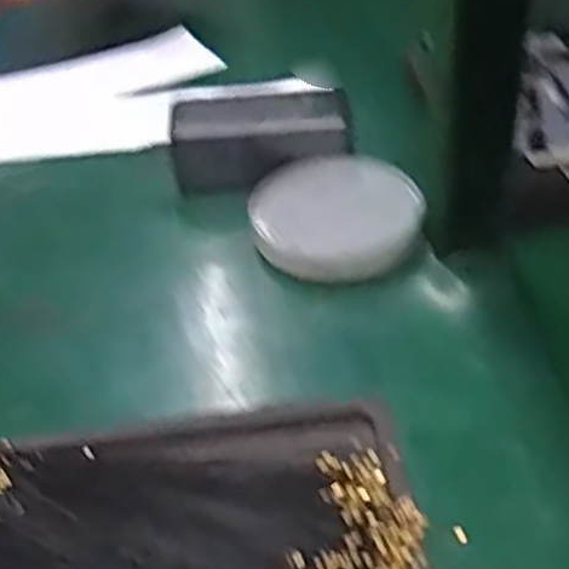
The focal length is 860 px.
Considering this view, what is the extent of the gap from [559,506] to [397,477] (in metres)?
0.086

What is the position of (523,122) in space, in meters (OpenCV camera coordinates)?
(0.173, -0.116, 0.622)

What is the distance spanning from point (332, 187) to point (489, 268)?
11.7 centimetres

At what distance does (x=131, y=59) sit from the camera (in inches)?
29.27

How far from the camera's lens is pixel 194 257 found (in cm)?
56.1

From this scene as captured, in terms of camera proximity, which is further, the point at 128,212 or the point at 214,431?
the point at 128,212

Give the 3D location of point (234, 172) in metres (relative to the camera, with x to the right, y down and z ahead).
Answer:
(-0.034, -0.076, 0.596)

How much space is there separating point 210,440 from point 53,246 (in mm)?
214

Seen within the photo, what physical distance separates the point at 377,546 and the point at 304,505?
1.74 inches

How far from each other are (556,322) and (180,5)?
0.536 m

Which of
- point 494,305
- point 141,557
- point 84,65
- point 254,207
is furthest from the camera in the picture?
point 84,65

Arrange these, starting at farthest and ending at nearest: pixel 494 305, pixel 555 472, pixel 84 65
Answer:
pixel 84 65, pixel 494 305, pixel 555 472

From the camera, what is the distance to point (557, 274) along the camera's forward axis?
0.542 m

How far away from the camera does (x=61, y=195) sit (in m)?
0.618

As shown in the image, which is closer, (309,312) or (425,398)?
(425,398)

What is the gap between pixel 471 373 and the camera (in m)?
0.479

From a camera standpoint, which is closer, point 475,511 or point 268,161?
point 475,511

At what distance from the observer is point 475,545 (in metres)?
0.386

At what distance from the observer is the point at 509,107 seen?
476 millimetres

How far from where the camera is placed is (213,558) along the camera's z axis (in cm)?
38.2

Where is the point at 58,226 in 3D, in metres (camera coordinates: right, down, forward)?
(-0.152, -0.038, 0.595)

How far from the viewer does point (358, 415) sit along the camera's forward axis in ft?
1.419
